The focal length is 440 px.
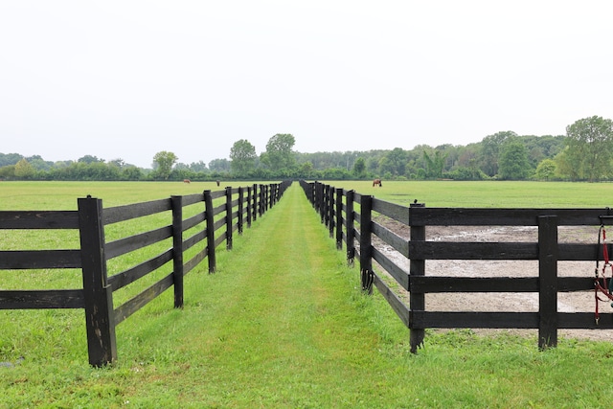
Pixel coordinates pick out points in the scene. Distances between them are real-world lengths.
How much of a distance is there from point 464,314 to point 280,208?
21.8m

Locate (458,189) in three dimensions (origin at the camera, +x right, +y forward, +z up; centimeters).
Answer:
(1819, 5309, 184)

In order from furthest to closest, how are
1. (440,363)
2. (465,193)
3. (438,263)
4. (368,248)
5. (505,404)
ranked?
(465,193), (438,263), (368,248), (440,363), (505,404)

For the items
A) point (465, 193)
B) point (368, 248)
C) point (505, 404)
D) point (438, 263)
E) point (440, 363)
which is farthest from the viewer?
point (465, 193)

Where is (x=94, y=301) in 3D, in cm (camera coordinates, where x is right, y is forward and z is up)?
(-202, 422, -92)

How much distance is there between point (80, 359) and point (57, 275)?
4.72 m

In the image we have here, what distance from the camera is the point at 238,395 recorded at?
366 cm

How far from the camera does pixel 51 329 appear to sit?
539 cm

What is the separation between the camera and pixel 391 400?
3.52 m

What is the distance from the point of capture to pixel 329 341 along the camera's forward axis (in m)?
4.92

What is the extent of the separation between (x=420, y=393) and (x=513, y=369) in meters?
1.01

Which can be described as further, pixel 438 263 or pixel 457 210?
pixel 438 263

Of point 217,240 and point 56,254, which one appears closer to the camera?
point 56,254

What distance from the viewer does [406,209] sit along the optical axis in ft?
15.1

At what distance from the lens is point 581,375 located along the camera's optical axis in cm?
382

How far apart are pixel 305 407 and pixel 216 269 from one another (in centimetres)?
550

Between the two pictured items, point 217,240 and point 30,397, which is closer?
point 30,397

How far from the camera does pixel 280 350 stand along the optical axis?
464 centimetres

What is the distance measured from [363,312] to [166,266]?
5091 mm

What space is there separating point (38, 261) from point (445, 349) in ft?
13.5

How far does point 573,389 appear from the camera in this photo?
11.8ft

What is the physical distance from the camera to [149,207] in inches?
219

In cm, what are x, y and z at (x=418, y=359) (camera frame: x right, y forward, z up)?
(108, 428, -150)
